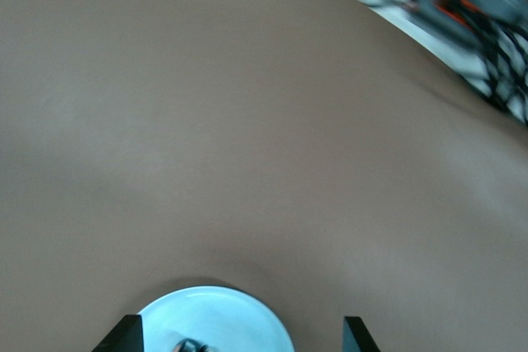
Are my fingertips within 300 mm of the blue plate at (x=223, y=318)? yes
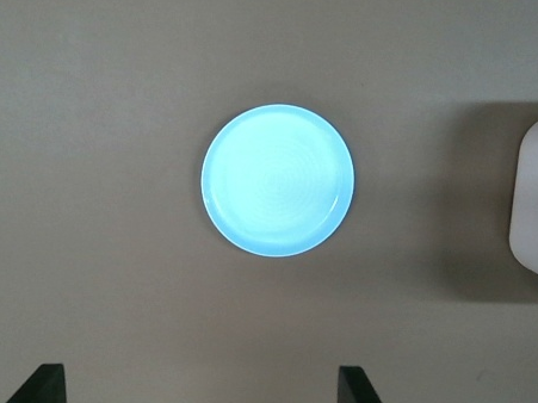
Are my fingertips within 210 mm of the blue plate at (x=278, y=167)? no
